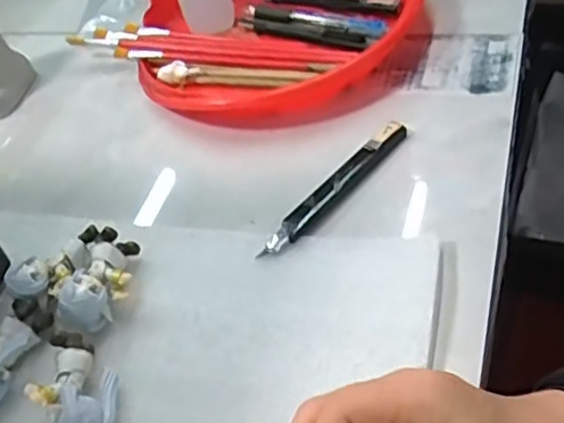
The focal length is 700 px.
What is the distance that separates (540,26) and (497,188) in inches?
34.29

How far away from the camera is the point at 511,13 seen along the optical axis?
21.80 inches

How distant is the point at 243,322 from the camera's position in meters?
0.395

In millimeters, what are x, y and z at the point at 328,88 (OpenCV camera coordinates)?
(34, -90, 509)

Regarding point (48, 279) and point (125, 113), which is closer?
point (48, 279)

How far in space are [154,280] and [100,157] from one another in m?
0.149

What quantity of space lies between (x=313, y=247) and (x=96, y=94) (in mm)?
275

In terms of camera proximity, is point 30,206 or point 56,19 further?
point 56,19

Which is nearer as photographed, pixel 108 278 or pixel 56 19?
pixel 108 278

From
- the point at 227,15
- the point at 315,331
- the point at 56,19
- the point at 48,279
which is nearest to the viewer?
the point at 315,331

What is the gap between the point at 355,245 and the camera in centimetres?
41.4

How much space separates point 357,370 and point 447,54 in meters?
0.286

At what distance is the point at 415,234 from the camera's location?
41.1 cm

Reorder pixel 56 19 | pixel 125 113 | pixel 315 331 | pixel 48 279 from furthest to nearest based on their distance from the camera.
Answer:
pixel 56 19 → pixel 125 113 → pixel 48 279 → pixel 315 331

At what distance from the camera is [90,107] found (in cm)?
58.2

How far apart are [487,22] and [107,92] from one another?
0.317m

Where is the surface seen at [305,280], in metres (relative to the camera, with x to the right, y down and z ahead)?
(0.014, 0.040, 0.403)

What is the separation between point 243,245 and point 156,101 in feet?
0.576

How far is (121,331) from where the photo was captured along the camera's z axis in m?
0.405

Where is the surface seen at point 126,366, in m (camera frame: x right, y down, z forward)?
(-0.086, 0.086, 0.387)

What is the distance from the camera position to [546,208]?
26.96 inches

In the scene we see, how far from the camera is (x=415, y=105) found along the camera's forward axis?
50.0cm

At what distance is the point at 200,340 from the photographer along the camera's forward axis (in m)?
0.393
